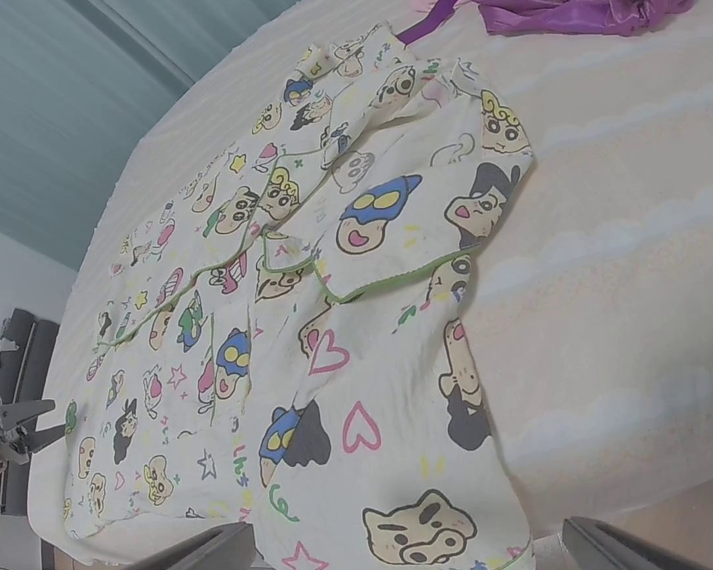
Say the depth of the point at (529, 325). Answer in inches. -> 5.4
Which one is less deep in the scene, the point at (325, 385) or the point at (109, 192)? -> point at (325, 385)
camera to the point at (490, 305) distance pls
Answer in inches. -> 5.9
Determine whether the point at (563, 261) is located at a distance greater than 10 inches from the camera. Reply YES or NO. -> NO
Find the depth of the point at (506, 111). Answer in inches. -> 7.8
